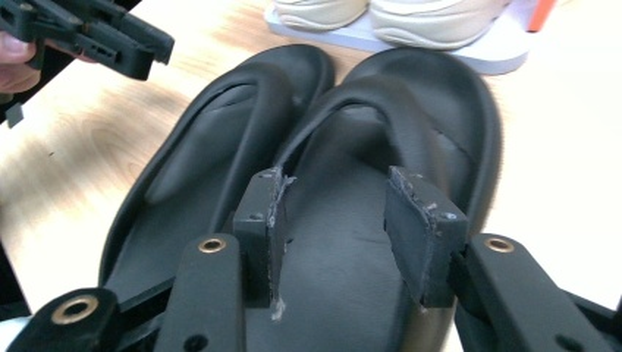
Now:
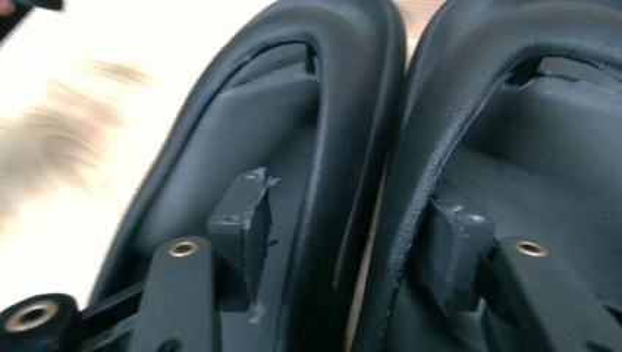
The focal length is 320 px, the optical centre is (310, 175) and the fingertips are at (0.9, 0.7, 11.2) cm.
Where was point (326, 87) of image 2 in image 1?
[254, 115]
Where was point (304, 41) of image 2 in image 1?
[254, 84]
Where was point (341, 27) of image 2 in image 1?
[273, 77]
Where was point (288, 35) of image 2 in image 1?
[245, 80]
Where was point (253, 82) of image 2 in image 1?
[236, 104]
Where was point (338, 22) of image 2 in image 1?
[273, 75]
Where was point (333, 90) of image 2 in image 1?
[258, 117]
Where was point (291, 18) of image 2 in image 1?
[249, 70]
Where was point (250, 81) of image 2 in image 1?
[235, 103]
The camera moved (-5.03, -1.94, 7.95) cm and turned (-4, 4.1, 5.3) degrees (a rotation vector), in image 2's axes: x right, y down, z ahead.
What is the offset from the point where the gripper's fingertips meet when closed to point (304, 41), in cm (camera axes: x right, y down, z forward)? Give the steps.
Match in image 1: (254, 84)
Lens distortion: small
Without the rotation = (254, 84) rotated by (4, -4.1, -5.3) degrees = (219, 65)
Disparity in x = 219 - 304 = -85 px
Pixels from centre = 219 - 310 = -91 px
Depth = (focal length * move right - pixels from centre * move ahead) / disparity = (320 * (-5.03) - (-91) * 7.95) / (-85) = (-1609.6 - (-723.45)) / (-85) = -886.15 / (-85) = 10.4 cm
Right of the camera = (x - centre x) * depth / focal length = (304 - 310) * 10.4 / 320 = -0.2 cm
Down from the camera = (y - centre y) * depth / focal length = (41 - 175) * 10.4 / 320 = -4.4 cm
From the fingertips = (right, down, depth) - fingertips = (-0.2, -4.4, 10.4) - (0.9, 0.7, 11.2) = (-1.1, -5.1, -0.8) cm
Between the fingers? no
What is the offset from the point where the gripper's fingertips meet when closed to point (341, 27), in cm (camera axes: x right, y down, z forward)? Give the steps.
Match in image 1: (273, 77)
Lens distortion: small
Without the rotation = (273, 77) rotated by (4, -4.1, -5.3) degrees = (238, 56)
Disparity in x = 238 - 341 = -103 px
Pixels from centre = 238 - 310 = -72 px
Depth = (focal length * move right - pixels from centre * move ahead) / disparity = (320 * (-5.03) - (-72) * 7.95) / (-103) = (-1609.6 - (-572.4)) / (-103) = -1037.2 / (-103) = 10.1 cm
Right of the camera = (x - centre x) * depth / focal length = (341 - 310) * 10.1 / 320 = 1.0 cm
Down from the camera = (y - centre y) * depth / focal length = (27 - 175) * 10.1 / 320 = -4.7 cm
From the fingertips = (right, down, depth) - fingertips = (1.0, -4.7, 10.1) - (0.9, 0.7, 11.2) = (0.1, -5.4, -1.1) cm
Between the fingers? no
